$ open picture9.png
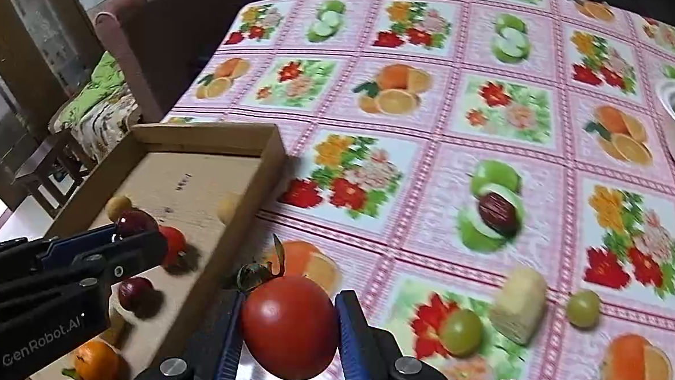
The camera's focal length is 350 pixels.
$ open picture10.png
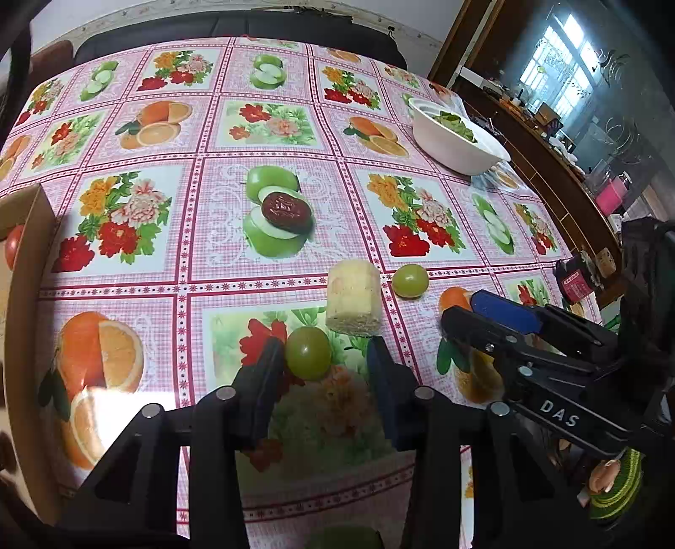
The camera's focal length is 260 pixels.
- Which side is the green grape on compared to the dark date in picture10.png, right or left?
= right
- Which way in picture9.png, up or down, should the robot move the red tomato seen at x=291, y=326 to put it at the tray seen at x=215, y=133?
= up
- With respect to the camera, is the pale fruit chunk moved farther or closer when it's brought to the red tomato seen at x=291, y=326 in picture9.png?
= closer
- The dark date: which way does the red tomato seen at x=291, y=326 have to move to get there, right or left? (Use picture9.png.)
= right
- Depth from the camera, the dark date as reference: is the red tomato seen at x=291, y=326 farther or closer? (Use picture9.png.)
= closer
